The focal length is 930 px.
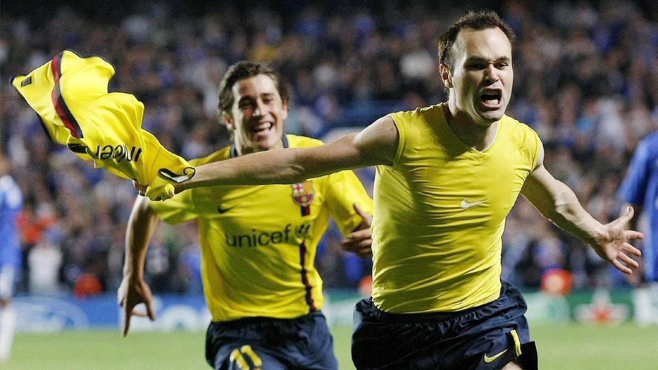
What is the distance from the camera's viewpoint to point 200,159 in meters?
5.39

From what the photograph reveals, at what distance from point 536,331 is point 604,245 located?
346 inches

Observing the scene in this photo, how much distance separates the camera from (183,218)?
545 cm

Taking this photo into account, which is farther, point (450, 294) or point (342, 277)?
point (342, 277)

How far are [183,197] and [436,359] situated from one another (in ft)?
6.17

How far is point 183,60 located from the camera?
803 inches

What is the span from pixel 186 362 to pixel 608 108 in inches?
371

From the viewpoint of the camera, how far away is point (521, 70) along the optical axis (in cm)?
1811

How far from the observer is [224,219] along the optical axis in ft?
17.2

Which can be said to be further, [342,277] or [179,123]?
[179,123]

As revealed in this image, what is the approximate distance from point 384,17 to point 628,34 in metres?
5.37

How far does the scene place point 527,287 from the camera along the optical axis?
1432cm

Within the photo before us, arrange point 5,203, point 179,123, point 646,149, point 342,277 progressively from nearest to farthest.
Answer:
point 646,149 < point 5,203 < point 342,277 < point 179,123

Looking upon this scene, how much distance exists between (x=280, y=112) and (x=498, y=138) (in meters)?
1.61

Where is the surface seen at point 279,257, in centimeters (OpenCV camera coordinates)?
(-28, 40, 521)

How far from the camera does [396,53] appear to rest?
19.2m

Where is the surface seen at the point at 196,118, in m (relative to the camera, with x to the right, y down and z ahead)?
(-2.59, -1.31, 18.31)

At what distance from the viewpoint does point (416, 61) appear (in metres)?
18.8

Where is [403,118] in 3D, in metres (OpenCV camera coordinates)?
(0.33, -0.29, 4.11)

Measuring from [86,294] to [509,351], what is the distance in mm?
12164

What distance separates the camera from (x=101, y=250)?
1552 cm

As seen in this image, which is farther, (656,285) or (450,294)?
(656,285)

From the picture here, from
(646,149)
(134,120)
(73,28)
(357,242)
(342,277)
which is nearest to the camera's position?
(134,120)
